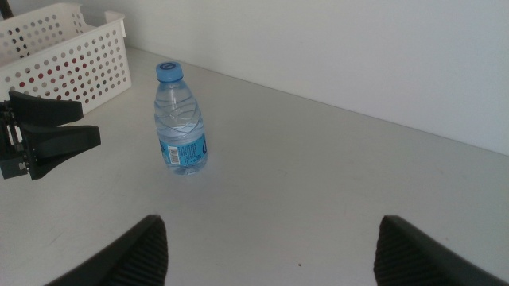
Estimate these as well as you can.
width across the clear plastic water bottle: 6.2 cm
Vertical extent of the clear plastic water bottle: 16.6 cm
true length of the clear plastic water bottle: 16.5 cm
